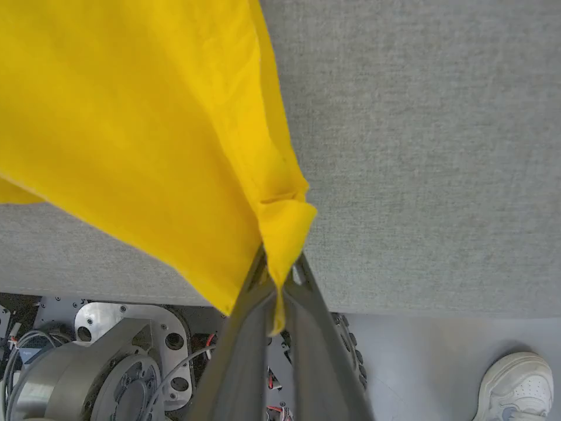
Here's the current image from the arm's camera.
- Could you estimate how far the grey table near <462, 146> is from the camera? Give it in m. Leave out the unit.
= 0.108
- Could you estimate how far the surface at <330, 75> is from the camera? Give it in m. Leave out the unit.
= 0.104
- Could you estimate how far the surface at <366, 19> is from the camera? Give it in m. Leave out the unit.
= 0.097
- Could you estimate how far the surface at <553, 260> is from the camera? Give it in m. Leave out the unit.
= 0.129
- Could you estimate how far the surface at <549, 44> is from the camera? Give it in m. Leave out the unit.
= 0.094
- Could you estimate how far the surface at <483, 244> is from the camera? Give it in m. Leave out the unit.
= 0.126
